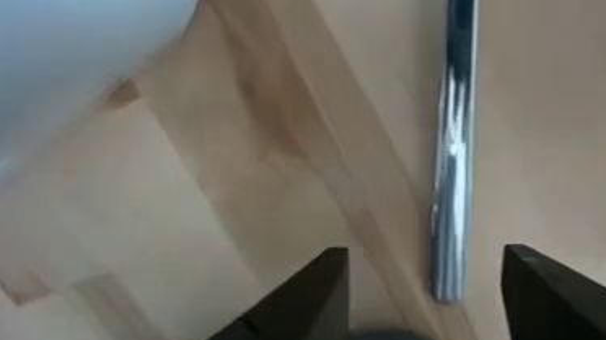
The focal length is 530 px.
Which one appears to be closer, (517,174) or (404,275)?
(517,174)

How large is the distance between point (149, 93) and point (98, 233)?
5.2 centimetres

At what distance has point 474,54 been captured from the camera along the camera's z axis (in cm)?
12.7

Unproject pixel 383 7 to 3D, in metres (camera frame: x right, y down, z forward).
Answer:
(0.020, -0.040, 0.129)

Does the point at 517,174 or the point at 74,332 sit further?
the point at 74,332

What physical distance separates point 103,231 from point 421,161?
0.103 m

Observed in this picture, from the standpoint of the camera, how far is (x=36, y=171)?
0.172 metres

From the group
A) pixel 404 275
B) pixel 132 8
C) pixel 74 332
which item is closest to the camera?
pixel 132 8

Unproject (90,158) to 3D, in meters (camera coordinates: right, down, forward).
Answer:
(-0.061, -0.003, 0.167)

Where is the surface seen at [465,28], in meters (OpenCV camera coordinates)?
(0.039, -0.034, 0.124)

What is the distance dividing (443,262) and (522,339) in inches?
2.02

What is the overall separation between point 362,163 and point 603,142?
6.5 cm

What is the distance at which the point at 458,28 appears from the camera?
4.92 inches

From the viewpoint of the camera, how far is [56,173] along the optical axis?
17.2 cm

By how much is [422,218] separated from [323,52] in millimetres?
54

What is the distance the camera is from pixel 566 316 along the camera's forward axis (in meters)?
0.079

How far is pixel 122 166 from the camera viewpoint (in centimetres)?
16.6

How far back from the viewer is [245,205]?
0.530 feet

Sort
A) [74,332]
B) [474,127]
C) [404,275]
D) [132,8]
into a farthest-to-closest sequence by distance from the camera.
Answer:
[74,332] > [404,275] > [474,127] > [132,8]

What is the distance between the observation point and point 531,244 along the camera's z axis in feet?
0.474

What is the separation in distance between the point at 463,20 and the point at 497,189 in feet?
0.155

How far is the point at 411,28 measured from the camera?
0.129 meters

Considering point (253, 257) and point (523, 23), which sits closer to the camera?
point (523, 23)
